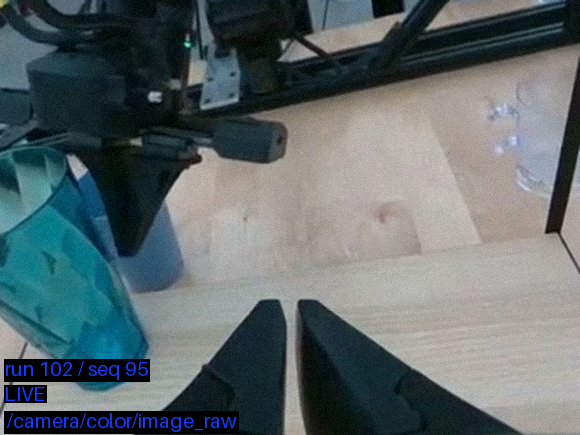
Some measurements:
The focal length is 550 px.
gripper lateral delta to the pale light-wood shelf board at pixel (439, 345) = 11.3 centimeters right.
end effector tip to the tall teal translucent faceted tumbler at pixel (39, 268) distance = 22.4 centimeters.
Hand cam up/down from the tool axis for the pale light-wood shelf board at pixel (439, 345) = Down.
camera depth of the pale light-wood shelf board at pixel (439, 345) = 34.3 centimeters.
